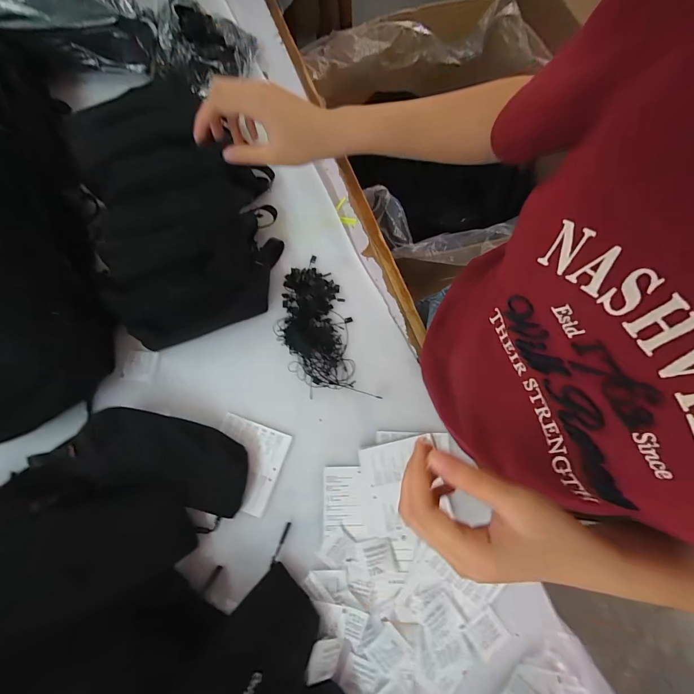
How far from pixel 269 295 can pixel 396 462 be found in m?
0.27

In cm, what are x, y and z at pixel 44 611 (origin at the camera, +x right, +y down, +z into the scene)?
(-27.3, 23.9, 30.7)

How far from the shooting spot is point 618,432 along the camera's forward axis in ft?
0.67

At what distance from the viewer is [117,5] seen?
17.50 inches

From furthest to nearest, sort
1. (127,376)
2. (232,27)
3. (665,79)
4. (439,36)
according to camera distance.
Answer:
(439,36)
(232,27)
(127,376)
(665,79)

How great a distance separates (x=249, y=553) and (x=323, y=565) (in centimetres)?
8.7

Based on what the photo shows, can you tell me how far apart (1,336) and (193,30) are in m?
0.47

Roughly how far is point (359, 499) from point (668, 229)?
0.37 metres

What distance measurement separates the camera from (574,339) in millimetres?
213

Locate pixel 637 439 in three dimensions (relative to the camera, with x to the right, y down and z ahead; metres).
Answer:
(0.166, 0.053, 0.194)

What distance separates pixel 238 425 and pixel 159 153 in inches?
13.44

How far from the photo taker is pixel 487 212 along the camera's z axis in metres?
0.93

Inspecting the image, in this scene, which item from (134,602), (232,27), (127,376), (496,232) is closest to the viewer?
(134,602)

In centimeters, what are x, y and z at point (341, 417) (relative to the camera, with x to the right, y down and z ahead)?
(-0.8, 9.0, 43.0)

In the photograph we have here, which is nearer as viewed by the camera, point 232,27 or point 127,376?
point 127,376

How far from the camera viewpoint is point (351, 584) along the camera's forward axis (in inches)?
15.12

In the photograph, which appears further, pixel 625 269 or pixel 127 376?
pixel 127 376

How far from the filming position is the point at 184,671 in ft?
0.99

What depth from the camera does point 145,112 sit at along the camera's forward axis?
0.40m

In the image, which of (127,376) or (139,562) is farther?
(127,376)

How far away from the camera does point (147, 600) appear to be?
1.134 ft

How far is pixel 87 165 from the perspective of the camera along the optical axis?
1.310ft

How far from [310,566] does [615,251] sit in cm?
41.3
